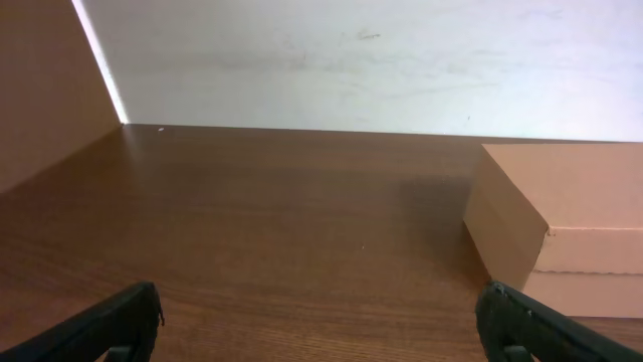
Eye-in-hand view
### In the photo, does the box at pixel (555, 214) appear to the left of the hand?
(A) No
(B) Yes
A

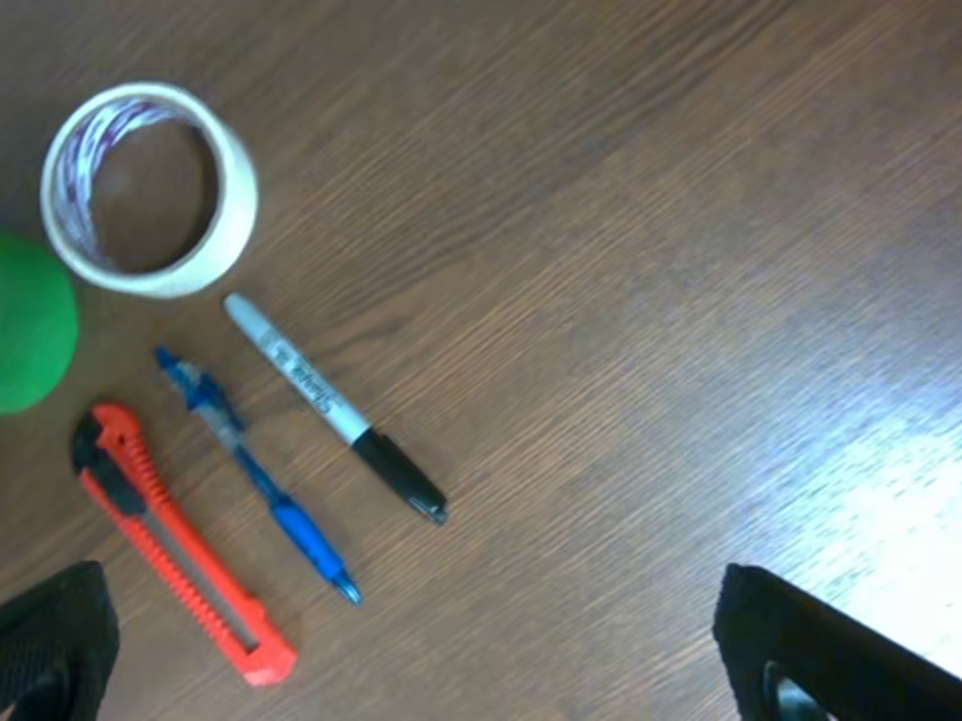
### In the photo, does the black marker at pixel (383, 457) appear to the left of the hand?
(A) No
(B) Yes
B

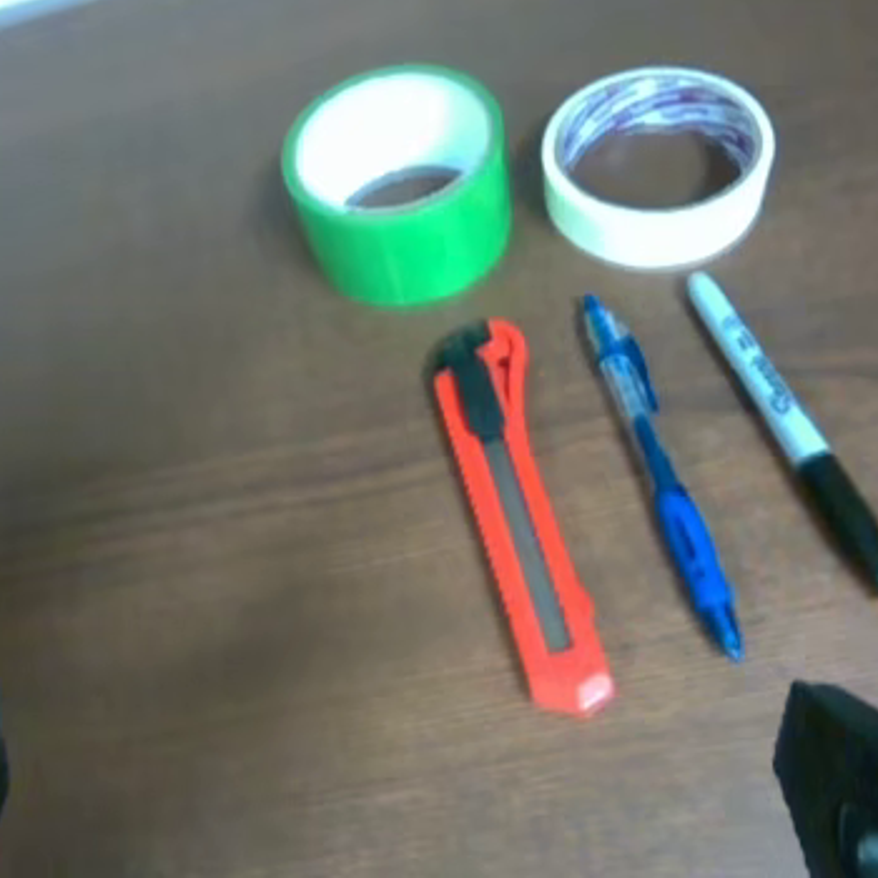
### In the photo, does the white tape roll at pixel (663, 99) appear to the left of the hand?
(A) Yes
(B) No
B

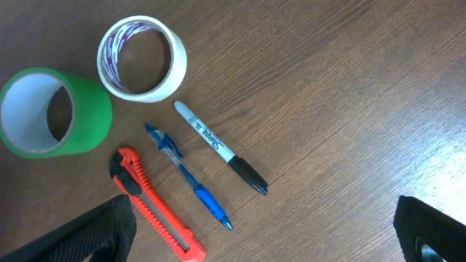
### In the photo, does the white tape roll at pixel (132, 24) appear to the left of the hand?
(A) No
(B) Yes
B

